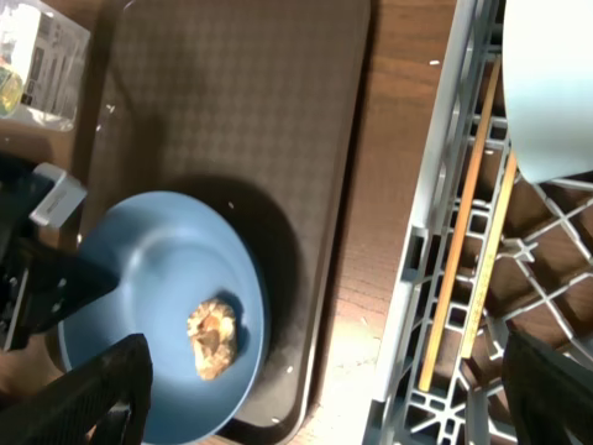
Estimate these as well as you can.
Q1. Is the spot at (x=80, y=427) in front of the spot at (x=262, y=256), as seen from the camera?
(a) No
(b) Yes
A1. b

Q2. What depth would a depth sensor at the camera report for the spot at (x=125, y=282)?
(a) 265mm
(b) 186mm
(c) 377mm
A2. c

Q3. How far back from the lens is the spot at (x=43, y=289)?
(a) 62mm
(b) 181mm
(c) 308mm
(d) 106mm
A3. c

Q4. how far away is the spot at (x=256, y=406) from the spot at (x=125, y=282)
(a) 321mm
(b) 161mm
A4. b

